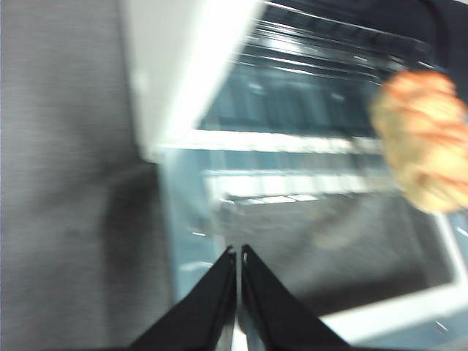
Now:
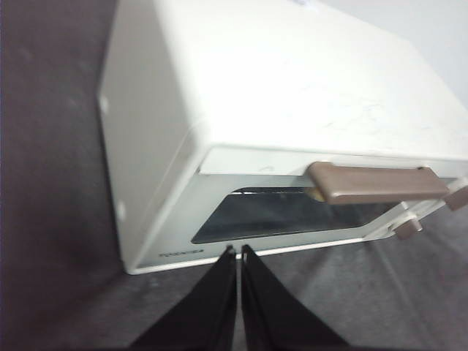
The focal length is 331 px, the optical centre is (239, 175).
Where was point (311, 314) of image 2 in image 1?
on the gripper
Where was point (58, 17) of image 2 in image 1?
out of view
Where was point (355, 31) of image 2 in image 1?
out of view
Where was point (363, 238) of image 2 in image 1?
hidden
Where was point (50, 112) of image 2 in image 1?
out of view
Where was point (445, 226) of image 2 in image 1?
out of view
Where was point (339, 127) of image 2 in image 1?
out of view
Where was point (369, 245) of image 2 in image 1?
hidden
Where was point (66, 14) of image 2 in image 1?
out of view
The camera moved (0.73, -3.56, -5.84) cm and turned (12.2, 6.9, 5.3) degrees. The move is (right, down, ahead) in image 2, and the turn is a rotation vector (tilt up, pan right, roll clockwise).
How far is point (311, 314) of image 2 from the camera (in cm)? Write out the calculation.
Match in image 1: it moves with the camera, so can't triangulate
Estimated depth ≈ 7.4 cm
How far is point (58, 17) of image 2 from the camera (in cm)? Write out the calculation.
Match in image 1: out of view, so can't triangulate
Estimated depth ≈ 47.8 cm
